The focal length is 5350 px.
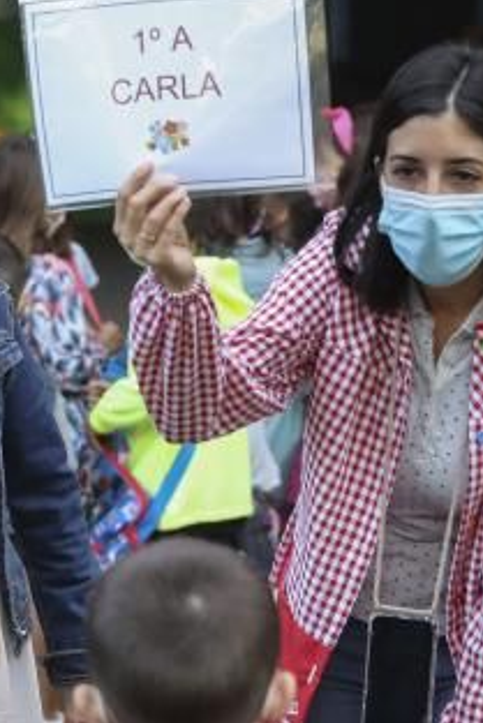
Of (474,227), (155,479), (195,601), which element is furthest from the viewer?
(155,479)

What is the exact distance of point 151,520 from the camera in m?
13.7

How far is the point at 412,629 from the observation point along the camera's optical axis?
7936mm

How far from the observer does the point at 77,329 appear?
14.6 meters

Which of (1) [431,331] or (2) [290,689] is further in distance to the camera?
(1) [431,331]

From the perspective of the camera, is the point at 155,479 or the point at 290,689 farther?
the point at 155,479

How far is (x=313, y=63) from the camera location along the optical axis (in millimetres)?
7990

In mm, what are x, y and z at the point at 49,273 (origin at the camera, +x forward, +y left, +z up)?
(14667, 526, 241)

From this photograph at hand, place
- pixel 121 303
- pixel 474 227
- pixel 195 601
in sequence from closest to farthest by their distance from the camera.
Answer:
1. pixel 195 601
2. pixel 474 227
3. pixel 121 303

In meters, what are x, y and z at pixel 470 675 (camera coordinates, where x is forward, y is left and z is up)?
(7.71, -0.33, -0.45)

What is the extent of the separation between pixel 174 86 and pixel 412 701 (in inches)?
38.4

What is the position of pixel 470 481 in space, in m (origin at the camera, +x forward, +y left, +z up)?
(7.84, -0.33, -0.18)

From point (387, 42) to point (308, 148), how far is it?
26851mm

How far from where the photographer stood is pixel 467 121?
7.75 metres

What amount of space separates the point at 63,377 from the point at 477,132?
6610 millimetres

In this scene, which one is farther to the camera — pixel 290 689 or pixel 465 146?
pixel 465 146

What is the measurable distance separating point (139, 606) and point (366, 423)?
2.08 meters

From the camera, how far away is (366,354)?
7.89 m

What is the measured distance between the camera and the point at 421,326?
314 inches

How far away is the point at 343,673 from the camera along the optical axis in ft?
26.4

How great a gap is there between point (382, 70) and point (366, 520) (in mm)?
27034

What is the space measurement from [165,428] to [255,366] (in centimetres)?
18

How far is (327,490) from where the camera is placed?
26.0ft
